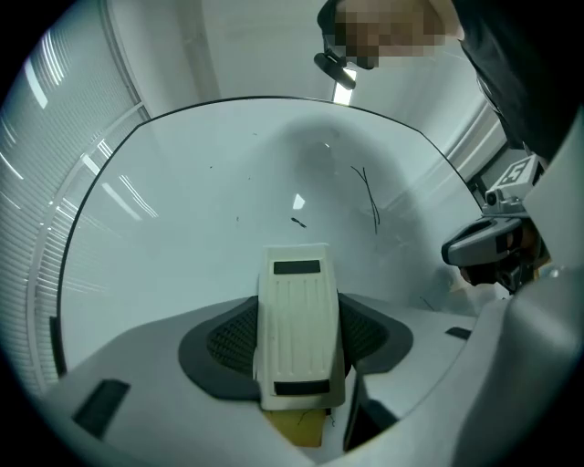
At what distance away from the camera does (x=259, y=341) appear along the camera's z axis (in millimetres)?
68

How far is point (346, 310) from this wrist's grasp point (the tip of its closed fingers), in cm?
4.6

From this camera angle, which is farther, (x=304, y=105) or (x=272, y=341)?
(x=304, y=105)

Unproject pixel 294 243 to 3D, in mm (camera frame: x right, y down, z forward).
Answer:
(0, 10, 129)

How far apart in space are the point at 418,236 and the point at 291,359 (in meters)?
0.206

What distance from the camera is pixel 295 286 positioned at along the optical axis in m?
0.083

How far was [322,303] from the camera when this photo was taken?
0.255 feet

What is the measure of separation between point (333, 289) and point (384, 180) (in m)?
0.195

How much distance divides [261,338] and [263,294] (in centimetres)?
2.7

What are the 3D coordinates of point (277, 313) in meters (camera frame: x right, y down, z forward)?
(-0.009, 0.048, 0.074)

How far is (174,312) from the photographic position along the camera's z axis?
0.297ft

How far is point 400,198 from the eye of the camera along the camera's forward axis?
0.175m

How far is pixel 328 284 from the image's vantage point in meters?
0.087

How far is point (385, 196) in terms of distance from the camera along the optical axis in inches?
6.73

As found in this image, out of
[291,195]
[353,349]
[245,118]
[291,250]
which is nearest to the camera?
[353,349]

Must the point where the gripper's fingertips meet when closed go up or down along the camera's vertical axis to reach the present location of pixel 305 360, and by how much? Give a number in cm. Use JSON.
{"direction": "down", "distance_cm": 2.6}

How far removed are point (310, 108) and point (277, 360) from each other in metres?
0.425

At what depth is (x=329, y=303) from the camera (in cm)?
7.8

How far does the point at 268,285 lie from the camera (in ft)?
0.278

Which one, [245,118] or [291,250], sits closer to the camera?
[291,250]

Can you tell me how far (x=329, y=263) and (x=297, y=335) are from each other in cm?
5.2

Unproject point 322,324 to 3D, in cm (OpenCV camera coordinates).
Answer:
(1.6, 5.3, 7.0)

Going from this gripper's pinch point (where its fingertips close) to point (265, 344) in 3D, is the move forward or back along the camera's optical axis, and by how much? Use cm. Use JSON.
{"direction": "back", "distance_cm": 4.3}

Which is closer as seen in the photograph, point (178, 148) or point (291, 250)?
point (291, 250)

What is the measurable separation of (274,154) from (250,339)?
203 millimetres

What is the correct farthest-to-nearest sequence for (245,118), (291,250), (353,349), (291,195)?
1. (245,118)
2. (291,195)
3. (291,250)
4. (353,349)

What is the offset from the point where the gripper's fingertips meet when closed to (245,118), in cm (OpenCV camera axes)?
(-10.4, -27.8, 10.5)
